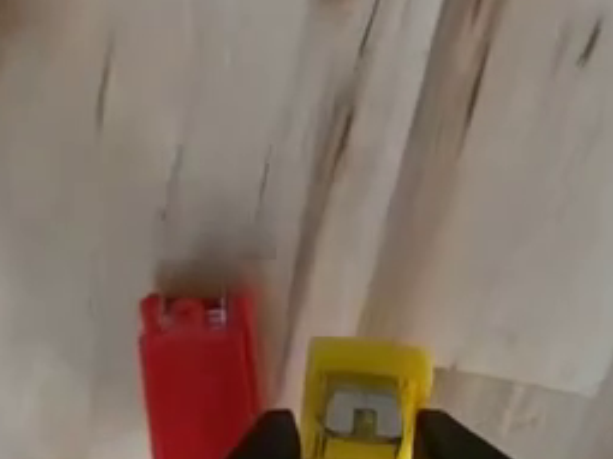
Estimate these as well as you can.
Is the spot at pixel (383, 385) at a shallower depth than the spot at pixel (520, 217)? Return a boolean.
True

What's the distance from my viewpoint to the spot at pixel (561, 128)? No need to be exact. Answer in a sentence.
The spot at pixel (561, 128) appears at a camera distance of 0.11 meters.

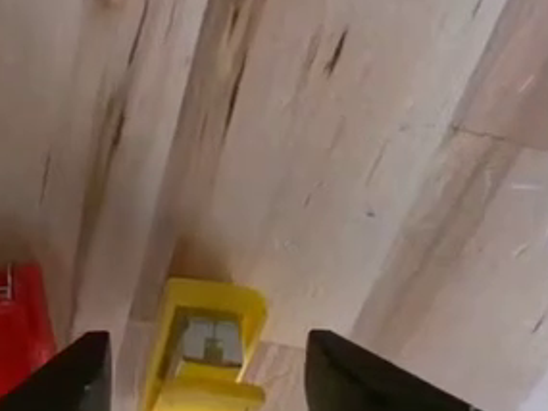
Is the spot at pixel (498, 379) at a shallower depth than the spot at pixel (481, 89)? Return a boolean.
False

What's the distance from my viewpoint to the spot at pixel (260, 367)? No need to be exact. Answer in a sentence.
The spot at pixel (260, 367) appears at a camera distance of 0.12 meters.

